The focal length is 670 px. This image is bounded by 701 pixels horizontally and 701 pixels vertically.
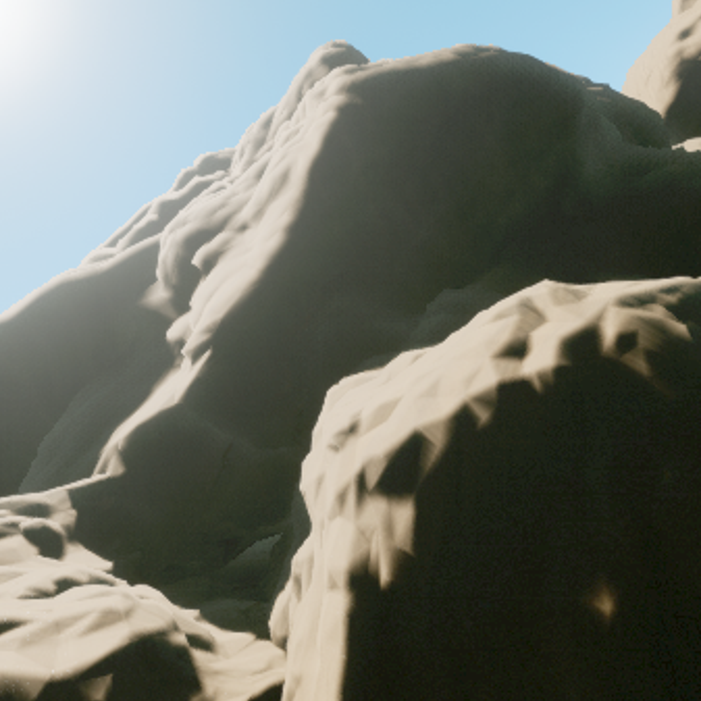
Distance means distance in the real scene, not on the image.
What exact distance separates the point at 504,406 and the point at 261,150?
32.7 m

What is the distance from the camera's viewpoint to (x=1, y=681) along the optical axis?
32.6 feet

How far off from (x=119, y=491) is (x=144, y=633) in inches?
375

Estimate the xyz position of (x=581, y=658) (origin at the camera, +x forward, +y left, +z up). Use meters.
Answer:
(8.78, -2.78, -3.60)

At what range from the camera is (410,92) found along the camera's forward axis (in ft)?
89.6

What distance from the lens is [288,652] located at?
13.1 metres

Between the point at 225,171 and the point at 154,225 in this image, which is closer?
the point at 154,225

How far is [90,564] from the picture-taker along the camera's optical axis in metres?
17.1

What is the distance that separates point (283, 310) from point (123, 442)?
6315 mm

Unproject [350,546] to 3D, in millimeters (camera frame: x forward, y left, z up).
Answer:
(11240, 3, -2978)

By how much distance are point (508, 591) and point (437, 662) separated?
1.34 m

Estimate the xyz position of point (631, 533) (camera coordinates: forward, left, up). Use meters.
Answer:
(9.16, -3.64, -2.28)

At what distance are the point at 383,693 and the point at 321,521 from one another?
3.34 m

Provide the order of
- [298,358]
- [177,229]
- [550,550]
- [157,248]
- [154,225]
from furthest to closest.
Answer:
[154,225] > [157,248] > [177,229] > [298,358] > [550,550]

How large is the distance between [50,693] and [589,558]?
7.64 metres

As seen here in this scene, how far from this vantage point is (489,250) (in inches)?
952

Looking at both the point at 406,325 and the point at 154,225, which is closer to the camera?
the point at 406,325

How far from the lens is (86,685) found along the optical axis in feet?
34.0

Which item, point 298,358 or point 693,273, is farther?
point 693,273

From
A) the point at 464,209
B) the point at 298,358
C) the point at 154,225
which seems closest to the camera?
the point at 298,358

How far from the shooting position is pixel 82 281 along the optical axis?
33.4 m

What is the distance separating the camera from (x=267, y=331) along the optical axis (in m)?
20.5

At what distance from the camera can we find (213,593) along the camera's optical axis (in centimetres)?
1775
